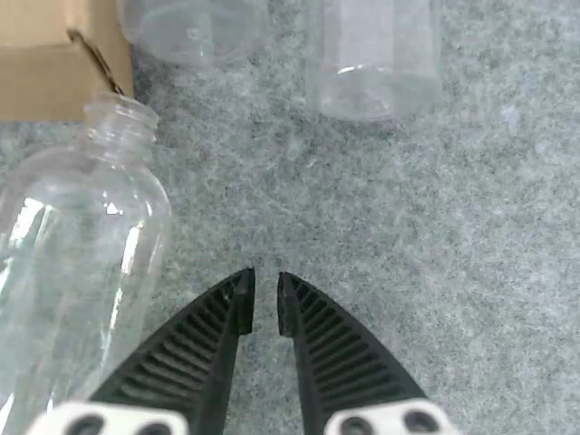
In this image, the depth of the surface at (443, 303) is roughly 153 millimetres.
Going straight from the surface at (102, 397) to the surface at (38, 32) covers 78 millimetres.
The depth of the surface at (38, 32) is 89 millimetres.
